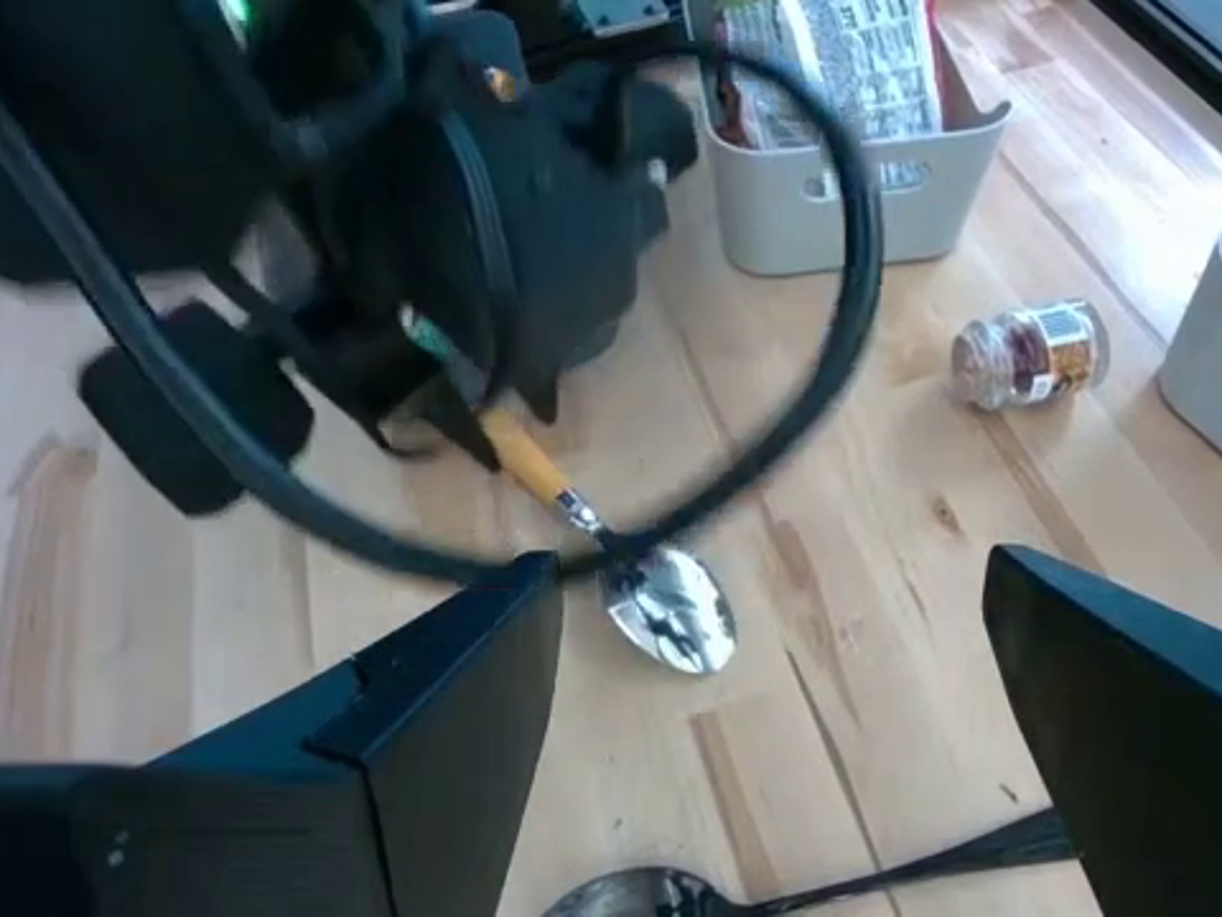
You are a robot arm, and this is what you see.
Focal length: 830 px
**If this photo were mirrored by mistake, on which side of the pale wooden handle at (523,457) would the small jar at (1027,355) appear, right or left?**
Left

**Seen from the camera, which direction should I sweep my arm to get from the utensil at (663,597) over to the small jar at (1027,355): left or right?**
Right

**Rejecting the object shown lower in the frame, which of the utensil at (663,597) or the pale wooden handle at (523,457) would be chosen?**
The pale wooden handle

